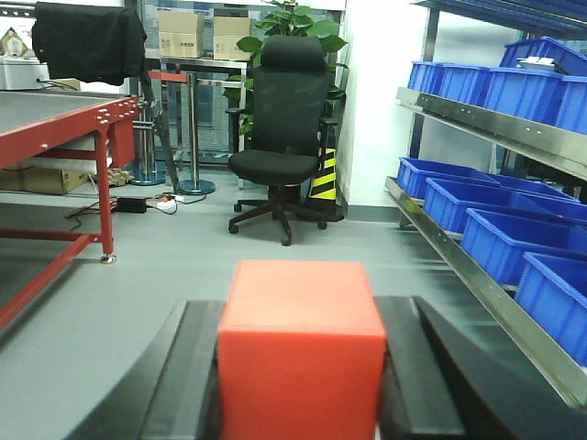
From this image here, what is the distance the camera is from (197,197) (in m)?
3.284

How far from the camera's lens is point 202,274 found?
2.183 metres

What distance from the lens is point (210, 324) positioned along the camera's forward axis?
91 millimetres

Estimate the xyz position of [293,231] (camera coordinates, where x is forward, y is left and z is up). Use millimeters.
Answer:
(2779, 10, -170)

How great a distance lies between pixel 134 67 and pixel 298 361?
237.0cm

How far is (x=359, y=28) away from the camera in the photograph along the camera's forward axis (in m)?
2.804

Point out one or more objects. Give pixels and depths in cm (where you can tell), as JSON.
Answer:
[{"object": "post", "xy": [322, 179]}, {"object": "magnetic block", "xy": [299, 340], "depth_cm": 8.2}, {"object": "office chair", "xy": [280, 119], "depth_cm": 282.9}]

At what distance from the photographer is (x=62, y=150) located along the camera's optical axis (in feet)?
6.851

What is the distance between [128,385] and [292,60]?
9.298 feet

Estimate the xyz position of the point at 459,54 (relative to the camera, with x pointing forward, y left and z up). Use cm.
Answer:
(267.1, -96.2, 87.7)

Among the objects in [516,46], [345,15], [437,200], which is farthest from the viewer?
[345,15]

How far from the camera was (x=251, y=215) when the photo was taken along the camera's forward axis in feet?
8.955

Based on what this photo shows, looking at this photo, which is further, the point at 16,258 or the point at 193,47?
the point at 193,47

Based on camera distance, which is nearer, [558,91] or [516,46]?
[558,91]

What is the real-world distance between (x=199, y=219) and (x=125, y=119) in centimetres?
78.8

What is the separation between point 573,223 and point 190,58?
8.483ft

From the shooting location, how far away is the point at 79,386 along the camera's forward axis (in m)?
1.446

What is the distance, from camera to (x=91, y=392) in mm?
1423
